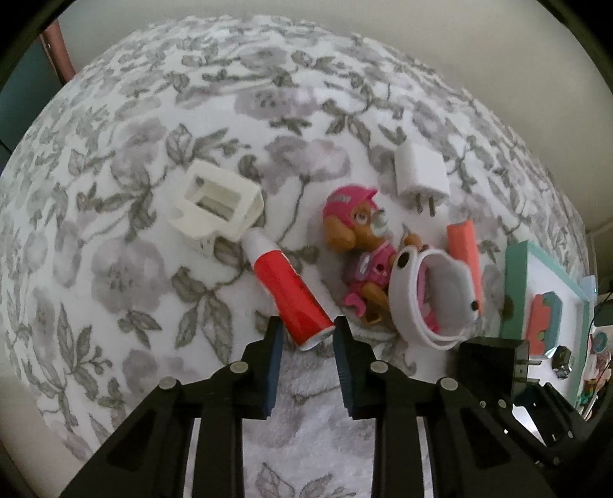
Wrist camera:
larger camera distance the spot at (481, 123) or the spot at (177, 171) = spot at (481, 123)
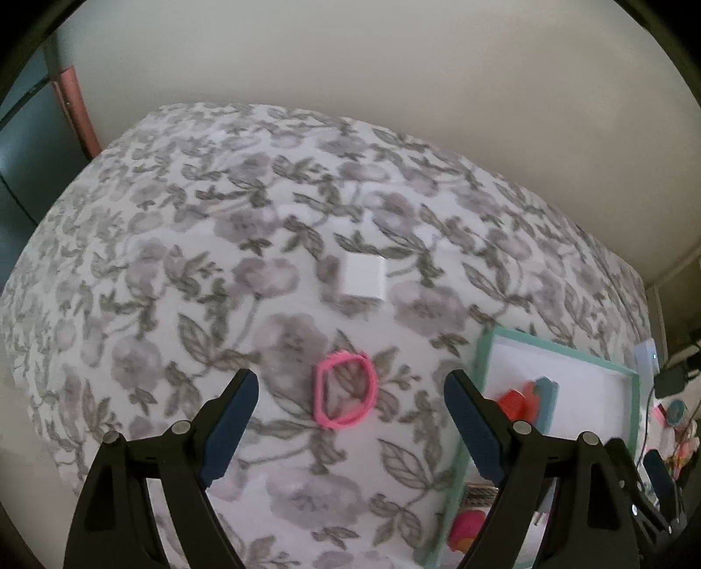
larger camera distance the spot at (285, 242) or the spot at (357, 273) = spot at (285, 242)
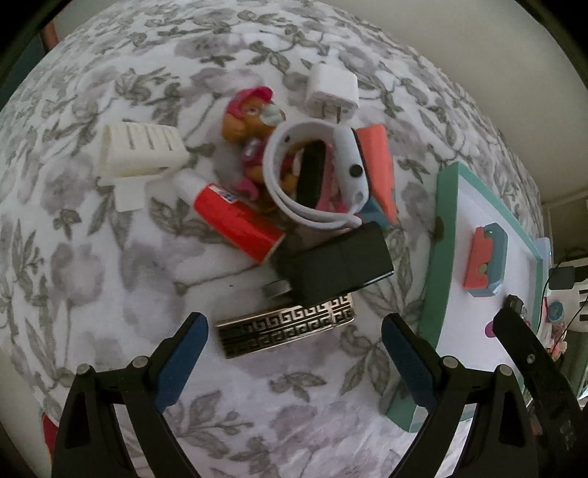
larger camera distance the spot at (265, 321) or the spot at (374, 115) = spot at (374, 115)
